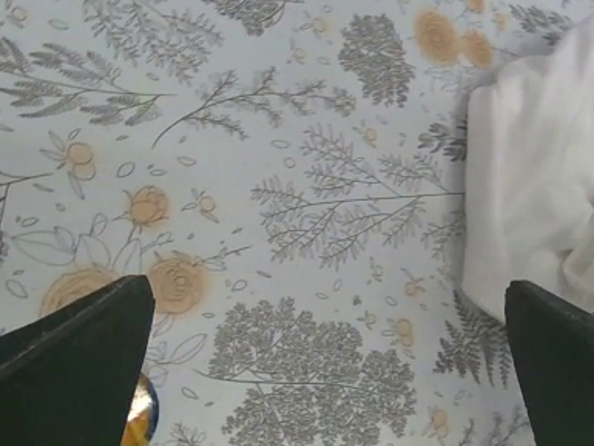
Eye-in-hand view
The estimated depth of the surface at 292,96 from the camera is 0.34 m.
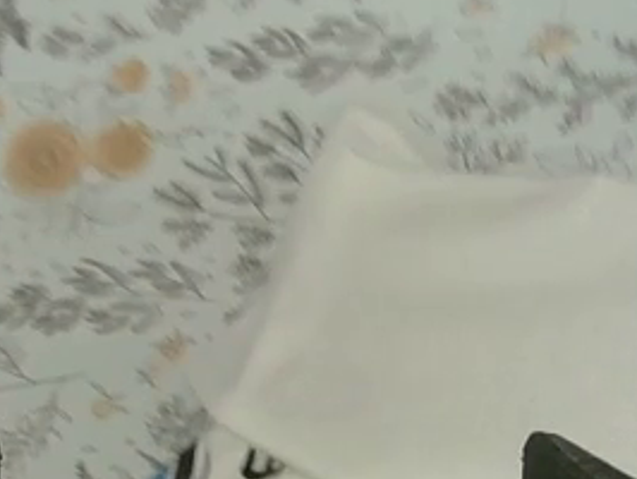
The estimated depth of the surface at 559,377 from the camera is 0.35 m.
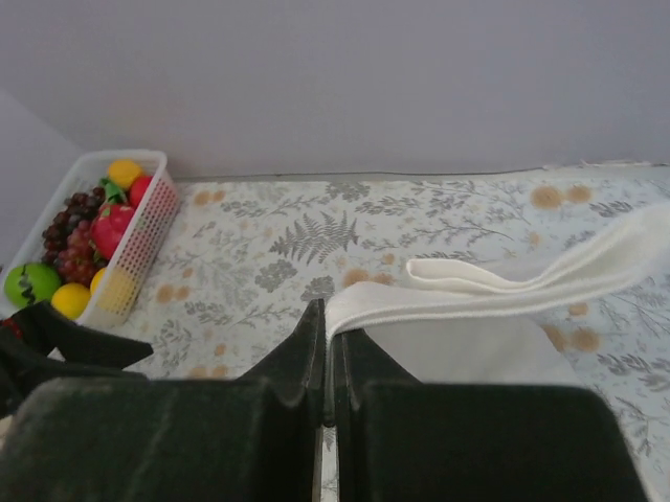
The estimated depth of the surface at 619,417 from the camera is 0.43 m.
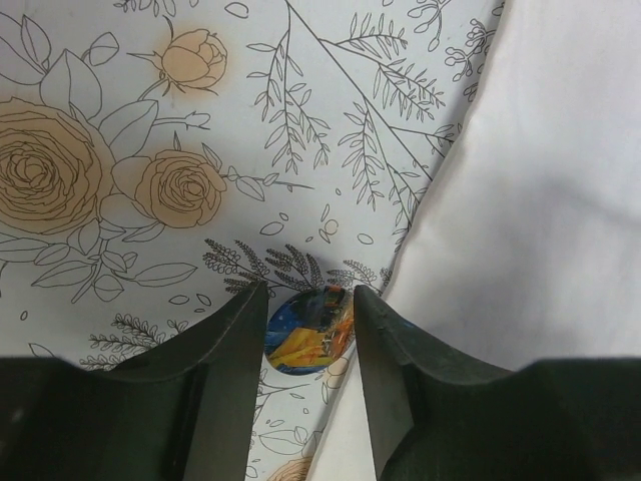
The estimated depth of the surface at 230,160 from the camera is 0.13 m.
